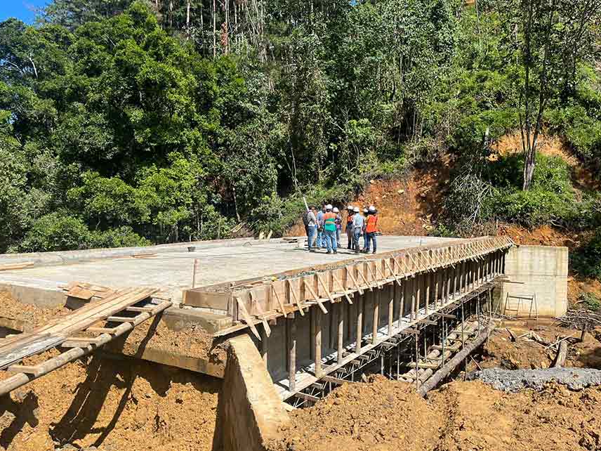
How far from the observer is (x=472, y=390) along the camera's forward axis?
242 inches

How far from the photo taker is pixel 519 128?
3113cm

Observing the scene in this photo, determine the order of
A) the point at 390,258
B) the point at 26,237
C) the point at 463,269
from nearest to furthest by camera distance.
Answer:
the point at 390,258, the point at 463,269, the point at 26,237

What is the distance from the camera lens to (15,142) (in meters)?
31.0

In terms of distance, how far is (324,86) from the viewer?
32.1m

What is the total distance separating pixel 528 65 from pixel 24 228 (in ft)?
104

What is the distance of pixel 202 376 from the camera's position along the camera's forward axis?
23.0ft

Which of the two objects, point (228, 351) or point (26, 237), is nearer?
point (228, 351)

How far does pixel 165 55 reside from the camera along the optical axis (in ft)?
90.4

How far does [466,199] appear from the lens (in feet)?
92.8

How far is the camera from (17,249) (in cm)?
2380

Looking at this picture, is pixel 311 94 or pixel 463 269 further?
pixel 311 94

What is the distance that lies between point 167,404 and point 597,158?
3265 centimetres

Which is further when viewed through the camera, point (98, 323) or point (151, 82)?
point (151, 82)

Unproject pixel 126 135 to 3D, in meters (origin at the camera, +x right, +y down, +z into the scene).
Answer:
(-11.58, -6.01, 27.89)

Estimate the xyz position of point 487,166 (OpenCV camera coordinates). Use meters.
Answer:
(12.96, -4.06, 29.45)

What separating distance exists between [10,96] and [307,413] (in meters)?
43.3

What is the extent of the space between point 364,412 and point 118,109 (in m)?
27.6

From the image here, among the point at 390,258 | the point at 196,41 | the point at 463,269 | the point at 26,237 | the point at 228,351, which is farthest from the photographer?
the point at 196,41

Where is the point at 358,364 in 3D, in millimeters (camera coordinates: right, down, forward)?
(1411, 3381, 10308)

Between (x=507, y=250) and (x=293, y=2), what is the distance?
94.8 ft

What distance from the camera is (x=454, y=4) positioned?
47185mm

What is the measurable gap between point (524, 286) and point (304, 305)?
1944 centimetres
